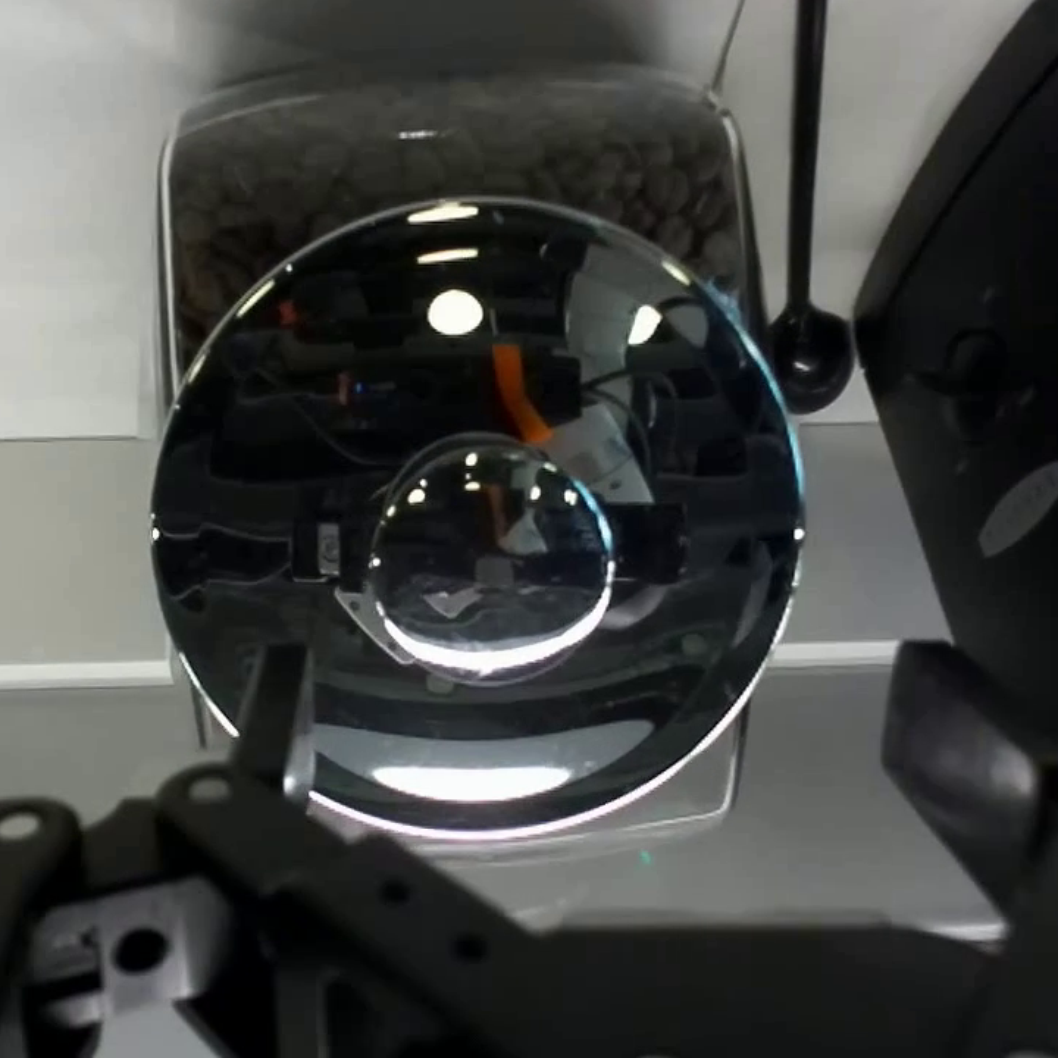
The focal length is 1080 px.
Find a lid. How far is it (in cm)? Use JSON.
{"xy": [479, 494], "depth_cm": 19.7}
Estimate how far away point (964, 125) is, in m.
0.309
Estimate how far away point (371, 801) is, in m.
0.217
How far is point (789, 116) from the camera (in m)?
0.313
